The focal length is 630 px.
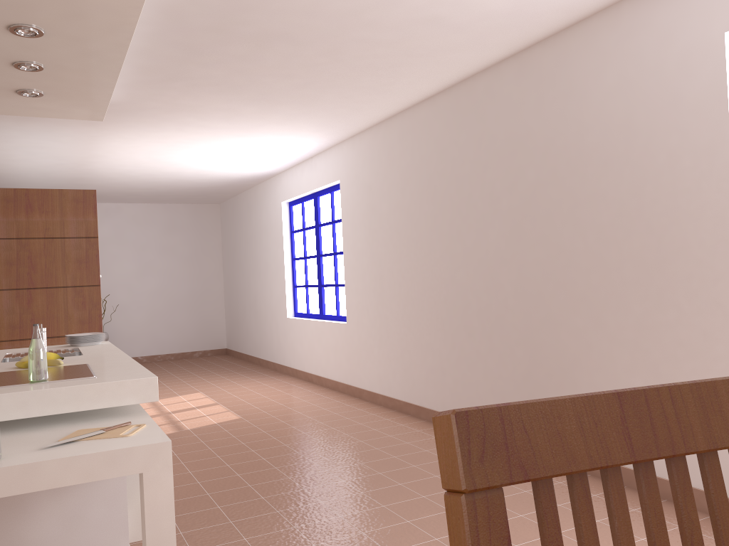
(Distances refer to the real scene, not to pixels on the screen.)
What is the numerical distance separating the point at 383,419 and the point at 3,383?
123 inches

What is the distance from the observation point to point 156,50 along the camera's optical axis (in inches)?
140

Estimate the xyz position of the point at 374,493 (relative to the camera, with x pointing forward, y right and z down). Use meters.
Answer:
(3.37, 0.06, 1.18)

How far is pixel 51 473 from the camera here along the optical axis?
194 cm

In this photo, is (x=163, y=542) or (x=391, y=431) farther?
(x=391, y=431)

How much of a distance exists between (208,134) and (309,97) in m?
1.38

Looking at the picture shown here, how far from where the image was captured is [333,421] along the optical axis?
5111mm

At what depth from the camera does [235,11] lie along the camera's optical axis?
310cm

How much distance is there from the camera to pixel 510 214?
13.2 ft

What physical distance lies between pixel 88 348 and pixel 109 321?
608cm

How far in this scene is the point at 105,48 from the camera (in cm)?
314

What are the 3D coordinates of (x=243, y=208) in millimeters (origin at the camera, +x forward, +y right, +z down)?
(9262, -1770, -945)

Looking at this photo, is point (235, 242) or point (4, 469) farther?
point (235, 242)

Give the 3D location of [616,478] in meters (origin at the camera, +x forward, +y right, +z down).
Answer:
(0.48, 0.19, 0.16)

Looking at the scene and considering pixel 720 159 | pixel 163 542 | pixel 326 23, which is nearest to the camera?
pixel 163 542

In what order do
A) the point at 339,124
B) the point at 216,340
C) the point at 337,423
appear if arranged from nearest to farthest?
the point at 337,423
the point at 339,124
the point at 216,340

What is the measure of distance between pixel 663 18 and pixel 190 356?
8.72 meters

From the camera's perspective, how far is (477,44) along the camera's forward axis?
12.2ft

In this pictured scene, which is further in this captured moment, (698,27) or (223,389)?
(223,389)

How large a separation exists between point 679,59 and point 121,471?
292cm

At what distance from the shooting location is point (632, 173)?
126 inches

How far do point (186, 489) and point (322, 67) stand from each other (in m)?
2.67

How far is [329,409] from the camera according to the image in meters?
5.62
